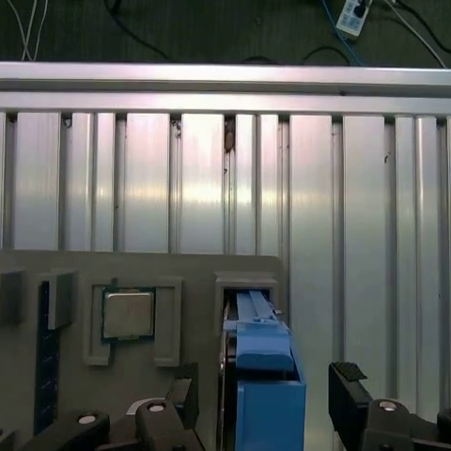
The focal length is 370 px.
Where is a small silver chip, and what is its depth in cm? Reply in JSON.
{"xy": [128, 309], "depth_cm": 25.1}
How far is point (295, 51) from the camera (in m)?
1.139
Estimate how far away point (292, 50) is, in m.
1.138
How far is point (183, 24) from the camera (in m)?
1.130
